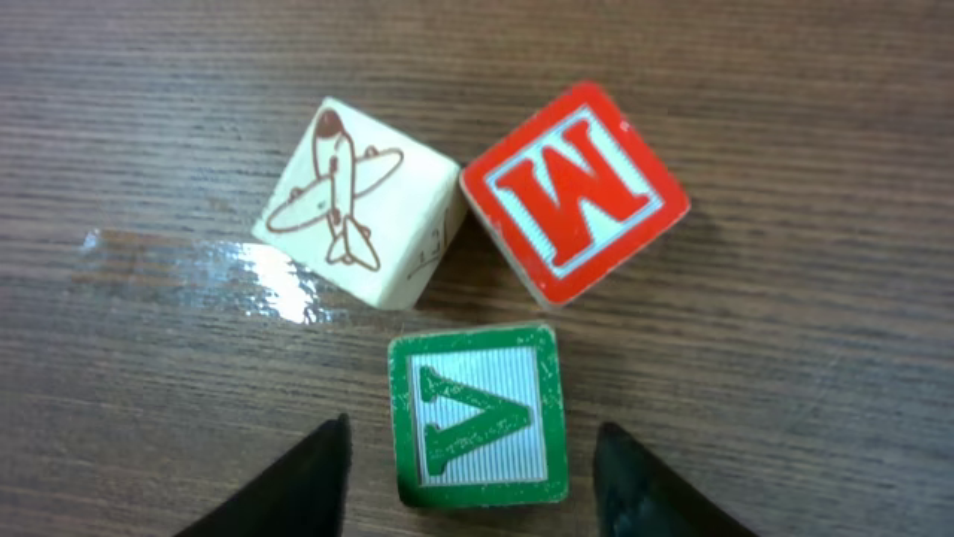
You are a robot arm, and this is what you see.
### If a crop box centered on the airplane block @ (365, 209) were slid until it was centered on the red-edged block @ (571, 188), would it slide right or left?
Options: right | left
right

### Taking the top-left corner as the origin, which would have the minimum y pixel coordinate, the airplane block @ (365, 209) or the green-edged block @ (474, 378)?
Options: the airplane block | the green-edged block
the airplane block

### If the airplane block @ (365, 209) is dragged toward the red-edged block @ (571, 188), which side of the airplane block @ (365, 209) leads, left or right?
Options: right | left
right

